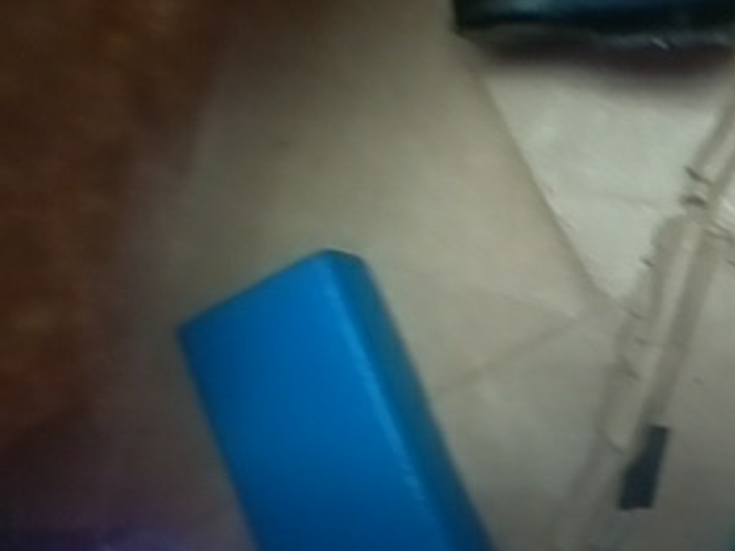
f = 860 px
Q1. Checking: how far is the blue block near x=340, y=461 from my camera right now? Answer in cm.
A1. Roughly 13.2 centimeters.

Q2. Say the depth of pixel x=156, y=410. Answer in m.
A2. Roughly 0.164 meters.

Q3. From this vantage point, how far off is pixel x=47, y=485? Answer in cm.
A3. Roughly 16.1 centimeters.

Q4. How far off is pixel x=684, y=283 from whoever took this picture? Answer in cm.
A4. Roughly 13.2 centimeters.

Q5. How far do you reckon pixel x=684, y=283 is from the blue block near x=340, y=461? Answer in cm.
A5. Roughly 6.1 centimeters.

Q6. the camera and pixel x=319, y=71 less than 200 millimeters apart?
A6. Yes.

